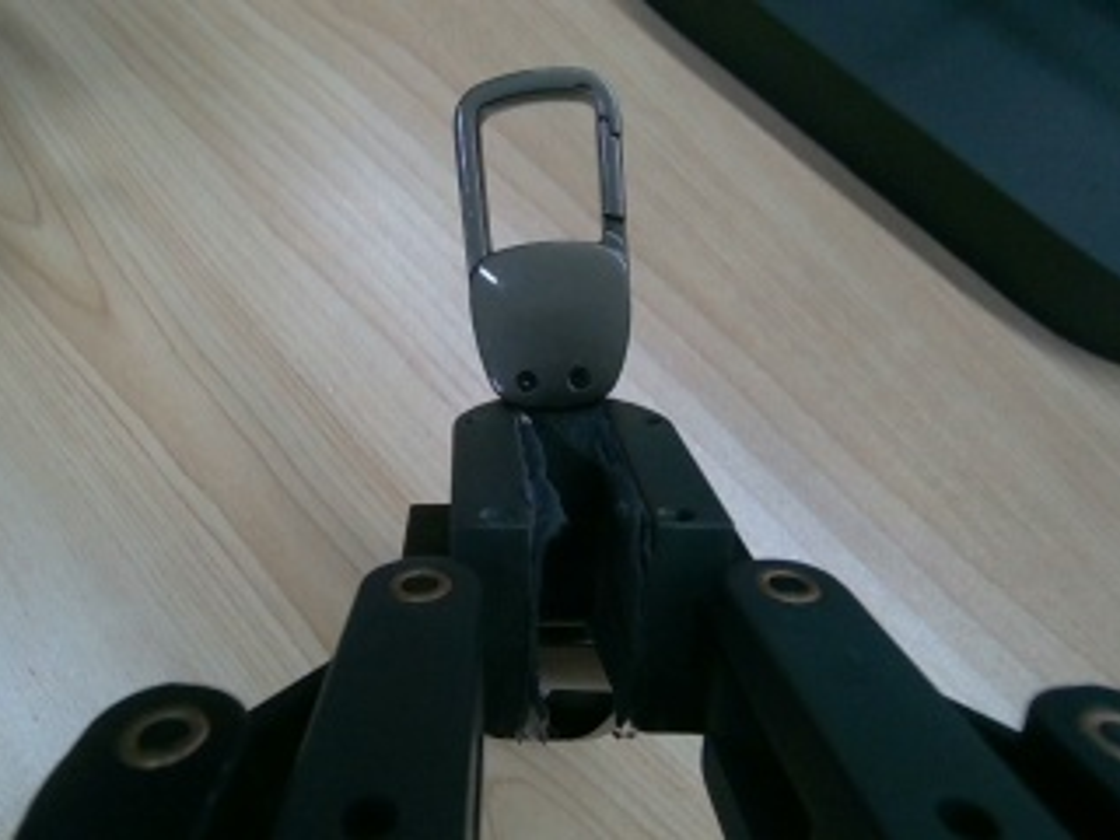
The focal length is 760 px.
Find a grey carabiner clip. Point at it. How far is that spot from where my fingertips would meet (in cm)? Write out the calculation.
Where the fingertips would meet: pixel (552, 463), depth: about 11.2 cm
Grey carabiner clip: pixel (551, 306), depth: about 10.0 cm
Forward = object depth - fingertip depth = 10.0 - 11.2 = -1.2 cm
Right of the fingertips: about -0.1 cm
Down from the fingertips: about -2.1 cm
Distance = sqrt(forward^2 + right^2 + down^2) = sqrt((-1.2)^2 + (-0.1)^2 + (-2.1)^2) = 2.4 cm
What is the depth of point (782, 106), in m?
0.245
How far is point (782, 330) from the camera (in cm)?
22.5
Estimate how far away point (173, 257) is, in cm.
23.0
